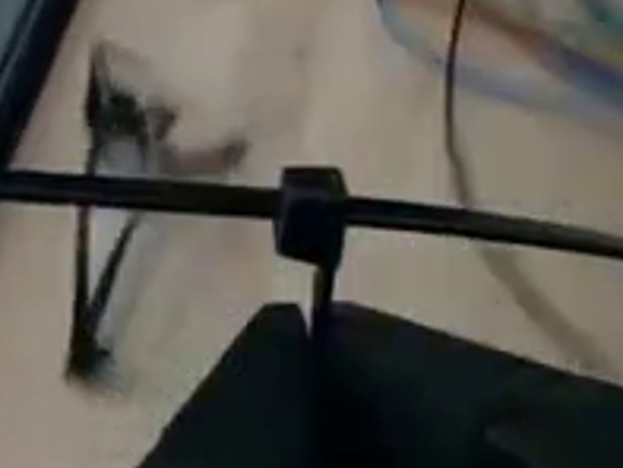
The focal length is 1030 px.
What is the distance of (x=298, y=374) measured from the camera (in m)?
0.086

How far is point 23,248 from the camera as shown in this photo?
0.413 m

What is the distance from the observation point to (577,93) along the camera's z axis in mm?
289

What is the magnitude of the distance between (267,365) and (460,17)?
10.44 inches

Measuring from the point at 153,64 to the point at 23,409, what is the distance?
0.158 meters

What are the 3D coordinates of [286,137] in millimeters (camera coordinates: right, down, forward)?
(-9, -34, 353)

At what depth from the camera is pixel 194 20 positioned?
0.434 m

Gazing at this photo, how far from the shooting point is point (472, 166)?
29.7cm

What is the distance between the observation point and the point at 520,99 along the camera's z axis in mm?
301

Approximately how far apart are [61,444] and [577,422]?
0.290 m

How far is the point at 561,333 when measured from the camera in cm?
24.1

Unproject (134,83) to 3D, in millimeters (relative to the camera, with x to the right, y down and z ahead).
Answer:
(-77, -65, 433)

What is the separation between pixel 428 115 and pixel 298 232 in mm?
223

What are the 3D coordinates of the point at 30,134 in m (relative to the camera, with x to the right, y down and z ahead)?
(-0.130, -0.046, 0.463)

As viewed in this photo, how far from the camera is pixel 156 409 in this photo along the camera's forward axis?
1.043ft

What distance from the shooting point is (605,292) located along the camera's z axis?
241 millimetres

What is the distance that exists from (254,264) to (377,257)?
0.160 ft
